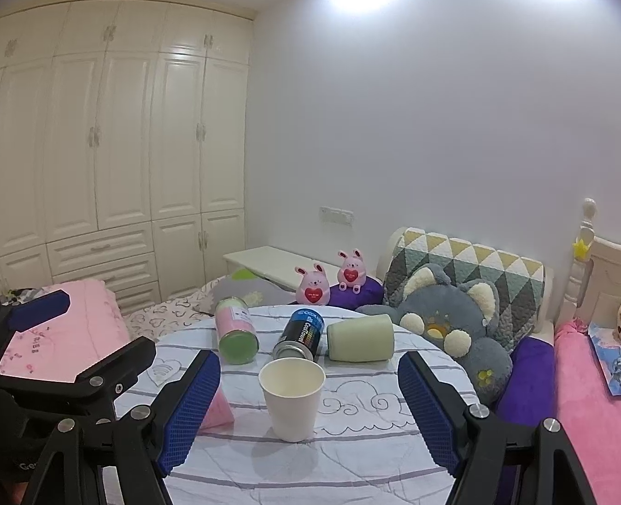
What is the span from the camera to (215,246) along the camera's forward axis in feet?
7.119

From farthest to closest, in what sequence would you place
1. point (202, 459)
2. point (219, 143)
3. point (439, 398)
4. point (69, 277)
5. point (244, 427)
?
point (219, 143) > point (69, 277) > point (244, 427) > point (202, 459) > point (439, 398)

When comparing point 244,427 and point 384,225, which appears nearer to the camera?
point 244,427

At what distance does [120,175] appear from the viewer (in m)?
1.519

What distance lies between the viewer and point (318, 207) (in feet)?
5.658

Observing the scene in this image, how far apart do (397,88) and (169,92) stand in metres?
1.501

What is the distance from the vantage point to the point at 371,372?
1.368ft

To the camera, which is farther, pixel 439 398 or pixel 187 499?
pixel 187 499

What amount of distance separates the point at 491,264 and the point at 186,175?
1.940 metres

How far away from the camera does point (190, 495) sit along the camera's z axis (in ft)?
0.620

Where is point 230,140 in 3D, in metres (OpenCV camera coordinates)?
(-0.619, -0.887, 2.055)

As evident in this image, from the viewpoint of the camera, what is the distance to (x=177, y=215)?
189.0 cm

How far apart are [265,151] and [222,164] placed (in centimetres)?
36.0

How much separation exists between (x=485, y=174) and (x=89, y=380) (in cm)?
130.9

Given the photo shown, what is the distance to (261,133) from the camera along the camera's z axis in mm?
1973

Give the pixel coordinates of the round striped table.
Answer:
[313, 482]

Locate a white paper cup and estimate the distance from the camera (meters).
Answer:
(292, 399), 0.255 meters

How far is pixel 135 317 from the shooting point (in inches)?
52.64

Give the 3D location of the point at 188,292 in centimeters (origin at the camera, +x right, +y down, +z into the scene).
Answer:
(-95.4, 29.8, 205.6)
